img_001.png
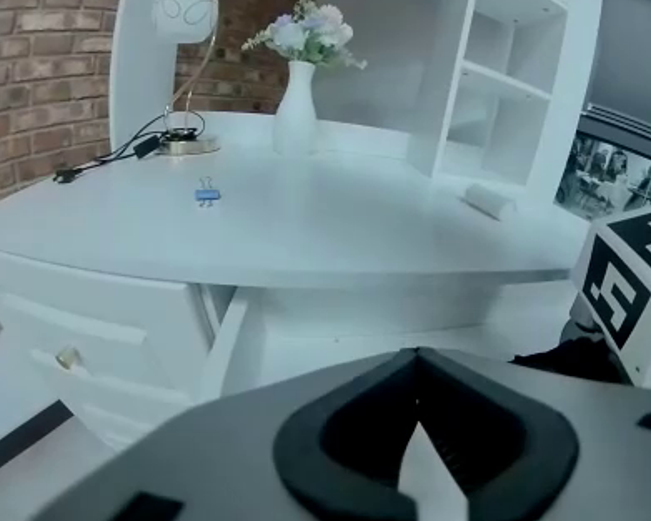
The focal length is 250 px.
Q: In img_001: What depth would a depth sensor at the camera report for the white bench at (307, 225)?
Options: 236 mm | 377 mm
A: 236 mm
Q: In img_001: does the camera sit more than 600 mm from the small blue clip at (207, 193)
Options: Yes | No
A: No
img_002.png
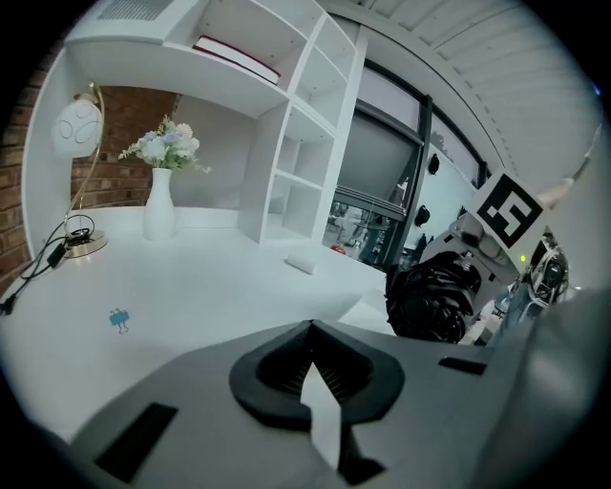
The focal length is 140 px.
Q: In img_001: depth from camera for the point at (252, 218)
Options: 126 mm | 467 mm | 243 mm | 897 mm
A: 243 mm
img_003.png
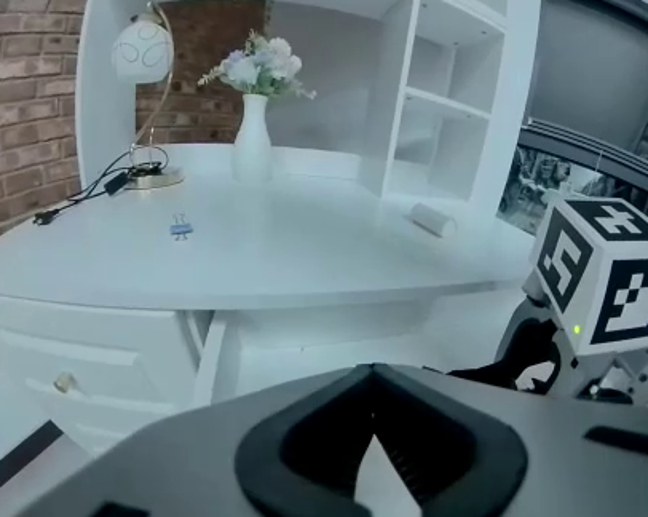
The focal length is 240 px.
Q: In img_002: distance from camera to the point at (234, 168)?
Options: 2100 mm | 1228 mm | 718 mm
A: 718 mm
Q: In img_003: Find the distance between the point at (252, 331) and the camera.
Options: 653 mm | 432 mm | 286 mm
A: 286 mm
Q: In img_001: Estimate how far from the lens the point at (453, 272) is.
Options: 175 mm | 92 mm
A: 175 mm
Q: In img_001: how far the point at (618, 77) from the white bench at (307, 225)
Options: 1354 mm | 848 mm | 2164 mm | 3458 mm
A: 1354 mm
